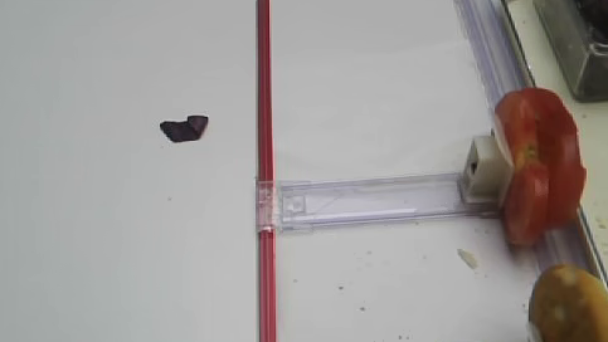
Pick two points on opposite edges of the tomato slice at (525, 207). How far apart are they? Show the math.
Real size: about 4.4 cm
Edge pixels: (525, 165), (525, 244)
Size in the image = 244 - 165 = 79 px
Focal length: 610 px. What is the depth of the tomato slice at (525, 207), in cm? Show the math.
Depth = focal length * real size / size in the image = 610 * 4.4 / 79 = 34.0 cm
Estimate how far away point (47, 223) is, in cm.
42.0
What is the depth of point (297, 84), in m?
0.470
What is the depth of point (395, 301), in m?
0.364
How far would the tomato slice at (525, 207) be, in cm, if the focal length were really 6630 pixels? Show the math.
Depth = focal length * real size / size in the image = 6630 * 4.4 / 79 = 369.3 cm
